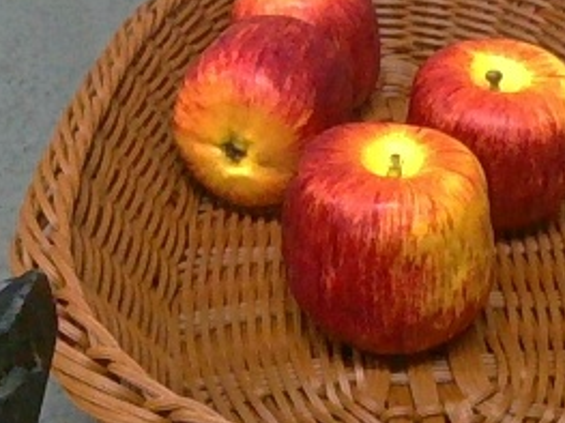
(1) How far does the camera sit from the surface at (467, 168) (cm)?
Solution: approx. 25.6 centimeters
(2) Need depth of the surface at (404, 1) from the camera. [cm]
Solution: approx. 43.9 centimeters
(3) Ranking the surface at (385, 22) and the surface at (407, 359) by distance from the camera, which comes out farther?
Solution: the surface at (385, 22)
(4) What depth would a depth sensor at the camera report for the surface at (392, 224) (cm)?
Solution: approx. 24.1 centimeters
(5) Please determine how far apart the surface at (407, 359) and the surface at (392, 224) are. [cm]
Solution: approx. 5.8 centimeters
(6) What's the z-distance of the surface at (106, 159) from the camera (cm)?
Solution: approx. 29.9 centimeters
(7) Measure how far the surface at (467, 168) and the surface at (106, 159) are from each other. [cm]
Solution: approx. 12.4 centimeters
